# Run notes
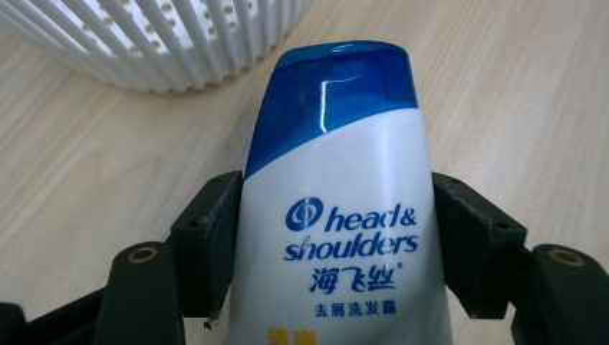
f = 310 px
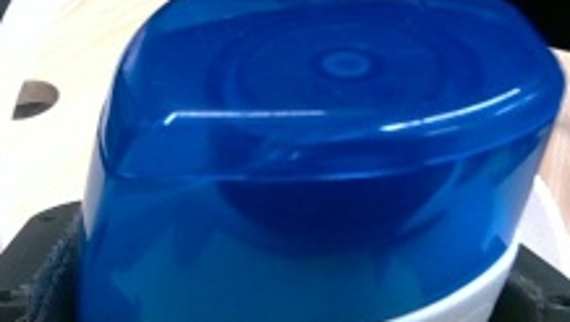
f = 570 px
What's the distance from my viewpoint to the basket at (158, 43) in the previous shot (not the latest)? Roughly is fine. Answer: 92 mm
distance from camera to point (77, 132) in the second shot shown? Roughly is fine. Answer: 333 mm
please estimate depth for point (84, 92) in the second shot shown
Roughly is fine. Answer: 367 mm
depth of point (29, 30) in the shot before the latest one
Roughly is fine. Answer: 90 mm
